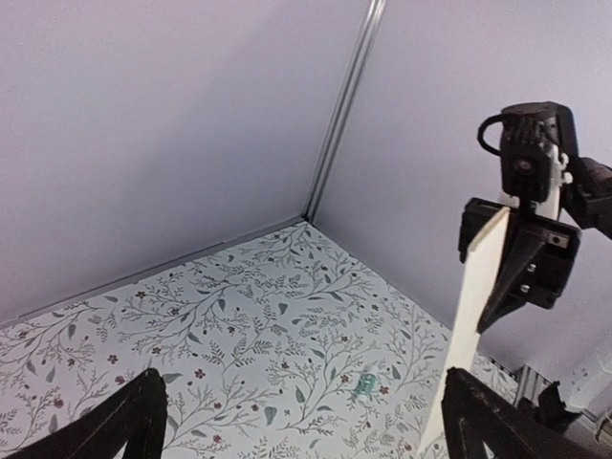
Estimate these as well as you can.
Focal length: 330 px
What's the depth of the surface at (306, 86) in this frame?
Answer: The camera is 67.2 cm from the surface at (306, 86).
Which is the more faraway one, the surface at (252, 224) or the surface at (224, 276)?
Answer: The surface at (252, 224) is more distant.
How far back from the lens is the surface at (229, 314)?
Answer: Depth: 57.1 cm.
Taking the surface at (287, 42) as the reference, how far behind it is the surface at (284, 137) in depth?
Answer: About 15.2 cm.
How far is the surface at (284, 137) to the surface at (40, 326)?
Answer: Just about 62.2 cm.
Say the depth of the surface at (40, 326).
Answer: Approximately 40.7 cm.
How far off is the surface at (252, 224) from the surface at (287, 42)?
Answer: My estimate is 43.9 cm.
